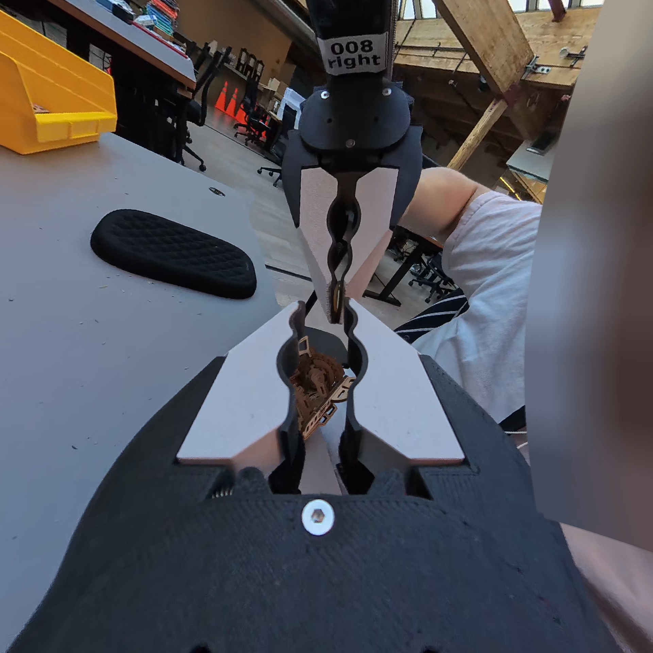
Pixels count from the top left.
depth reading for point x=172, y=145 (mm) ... 1851
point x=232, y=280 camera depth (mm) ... 349
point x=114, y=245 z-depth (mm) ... 285
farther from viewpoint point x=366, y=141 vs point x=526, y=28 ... point x=526, y=28
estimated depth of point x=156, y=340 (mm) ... 250
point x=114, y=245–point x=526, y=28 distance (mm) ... 6567
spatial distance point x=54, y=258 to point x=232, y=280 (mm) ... 163
